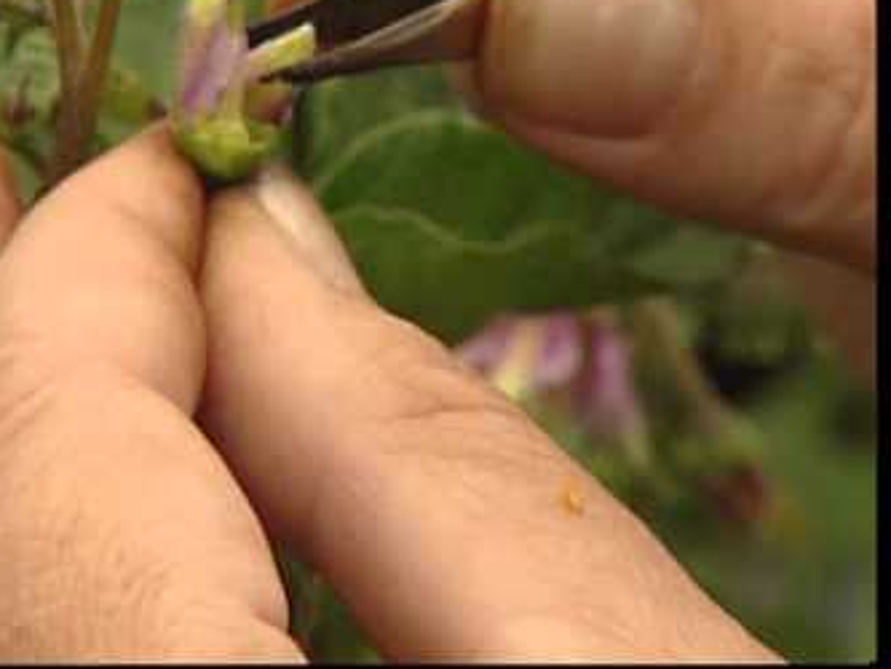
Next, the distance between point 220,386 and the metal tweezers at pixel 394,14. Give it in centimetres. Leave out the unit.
5.2
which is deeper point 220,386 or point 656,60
point 656,60
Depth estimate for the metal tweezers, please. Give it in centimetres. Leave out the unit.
35.4
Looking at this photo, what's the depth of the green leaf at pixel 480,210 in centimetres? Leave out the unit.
38.7
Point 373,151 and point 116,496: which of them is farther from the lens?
point 373,151
